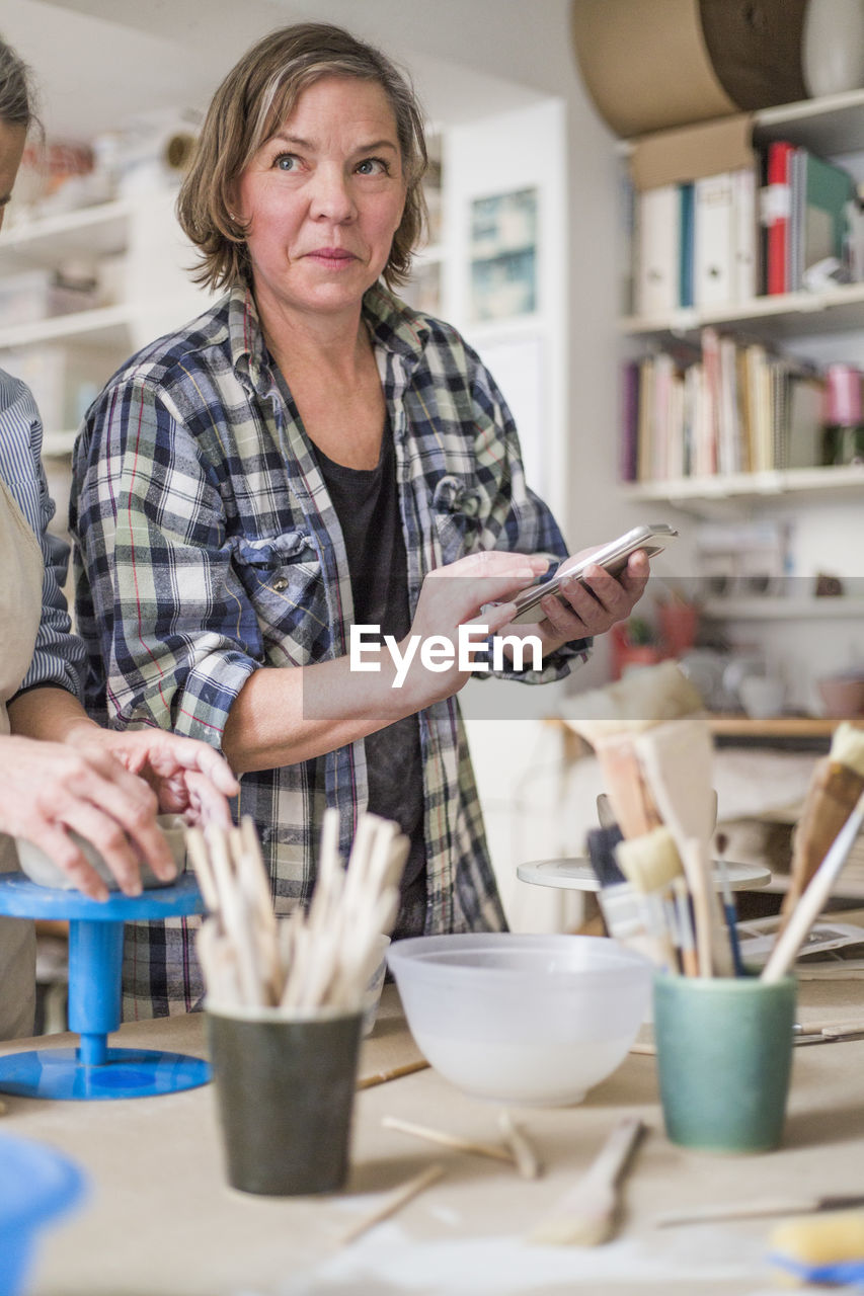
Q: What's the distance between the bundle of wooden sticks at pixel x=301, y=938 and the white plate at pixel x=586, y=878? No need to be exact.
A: approx. 0.6 m
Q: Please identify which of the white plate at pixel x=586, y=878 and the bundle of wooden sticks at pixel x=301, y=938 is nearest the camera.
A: the bundle of wooden sticks
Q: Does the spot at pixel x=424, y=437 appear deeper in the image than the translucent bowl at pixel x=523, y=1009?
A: yes
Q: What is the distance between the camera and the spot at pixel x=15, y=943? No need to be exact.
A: approx. 2.3 m
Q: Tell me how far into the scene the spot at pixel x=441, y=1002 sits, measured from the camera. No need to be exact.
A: approx. 1.7 m
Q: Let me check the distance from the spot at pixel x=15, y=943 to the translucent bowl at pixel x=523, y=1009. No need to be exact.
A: approx. 0.8 m
